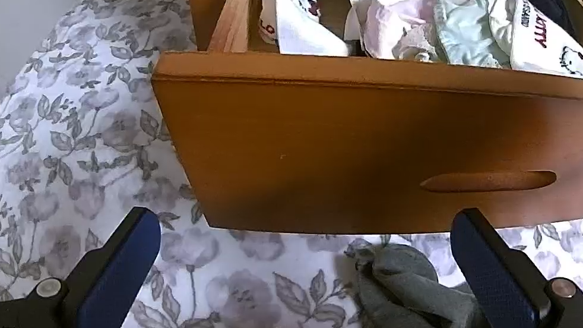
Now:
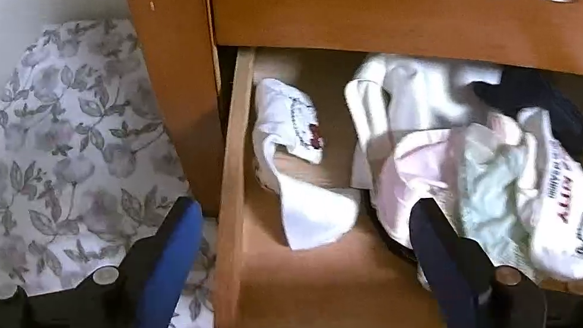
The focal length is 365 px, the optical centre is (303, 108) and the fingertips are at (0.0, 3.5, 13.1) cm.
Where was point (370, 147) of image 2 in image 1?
[359, 5]
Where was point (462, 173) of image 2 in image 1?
[437, 9]
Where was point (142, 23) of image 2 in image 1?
out of view
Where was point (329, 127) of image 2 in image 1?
[325, 5]
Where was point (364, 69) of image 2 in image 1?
out of view
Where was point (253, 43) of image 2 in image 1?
out of view
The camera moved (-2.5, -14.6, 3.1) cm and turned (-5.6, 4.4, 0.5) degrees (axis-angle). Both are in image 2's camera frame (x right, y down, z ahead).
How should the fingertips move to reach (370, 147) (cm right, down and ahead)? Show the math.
Same point in image 1: (359, 5)
Lens distortion: small
With the camera's turn undone = (359, 5) rotated by (5.6, -4.4, -0.5) degrees = (331, -34)
Disparity in y = -34 - 147 = -181 px
Pixels from centre = -34 - 108 = -142 px
Depth = (focal length * move down - pixels from centre * move ahead) / disparity = (365 * (-14.6) - (-142) * 3.1) / (-181) = (-5329 - (-440.2)) / (-181) = -4888.8 / (-181) = 27.0 cm
Right of the camera = (x - centre x) * depth / focal length = (370 - 303) * 27.0 / 365 = 5.0 cm
Down from the camera = (y - centre y) * depth / focal length = (147 - 108) * 27.0 / 365 = 2.9 cm
From the fingertips = (right, down, depth) - fingertips = (5.0, 2.9, 27.0) - (0.0, 3.5, 13.1) = (5.0, -0.6, 13.9) cm
Between the fingers? no
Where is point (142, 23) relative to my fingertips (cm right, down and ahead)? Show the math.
Same point in image 1: out of view, so can't triangulate
Depth by eye ≈ 19.5 cm
Right of the camera ≈ -9.4 cm
Down from the camera ≈ -5.0 cm
From the fingertips = (right, down, depth) - fingertips = (-9.4, -5.0, 19.5) - (0.0, 3.5, 13.1) = (-9.4, -8.5, 6.4) cm
Between the fingers? no
